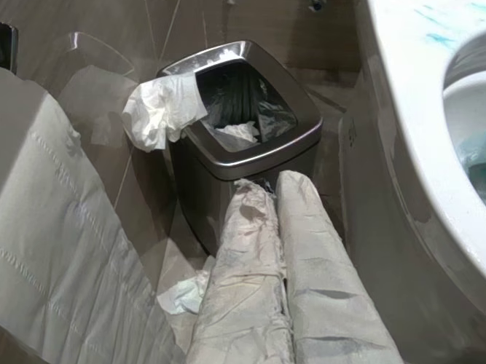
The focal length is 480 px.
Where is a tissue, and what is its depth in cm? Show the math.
Position in the image: (164, 107)
Opposite edges: (124, 126), (201, 99)
Span in the image = sqrt((201 - 124)^2 + (126 - 99)^2) = 82 px
Actual span: about 10.3 cm
Depth = focal length * actual span / span in the image = 480 * 10.3 / 82 = 60.3 cm
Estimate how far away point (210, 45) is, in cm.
108.0
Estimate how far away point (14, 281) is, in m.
0.191
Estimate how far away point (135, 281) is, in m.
0.351
